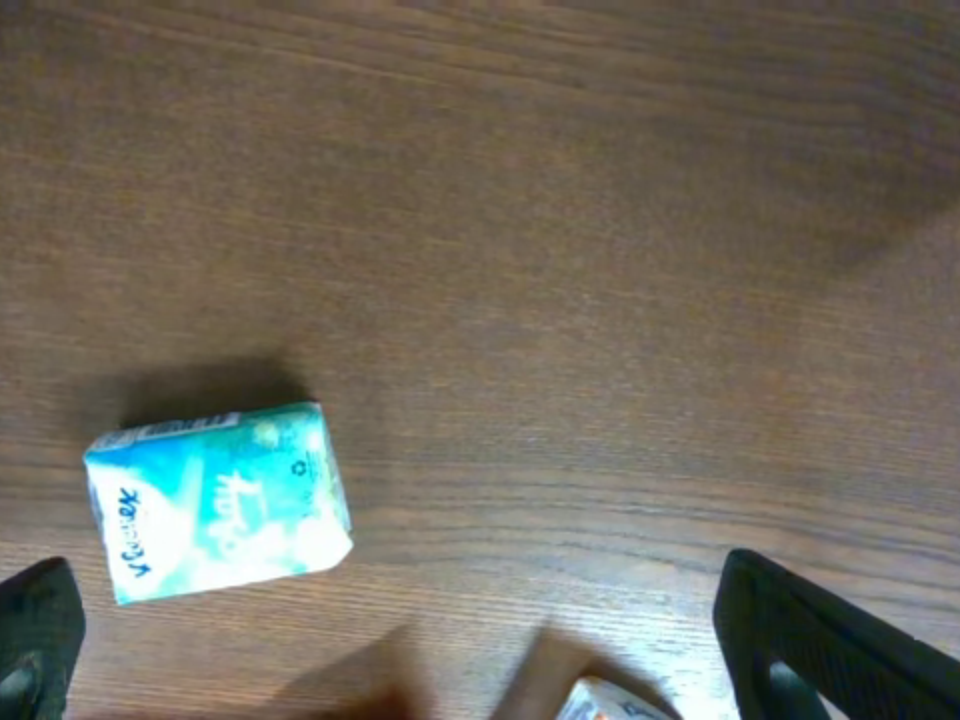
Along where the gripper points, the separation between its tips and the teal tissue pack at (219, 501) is 3 inches.
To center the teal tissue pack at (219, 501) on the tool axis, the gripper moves 2 inches to the left and 2 inches down.
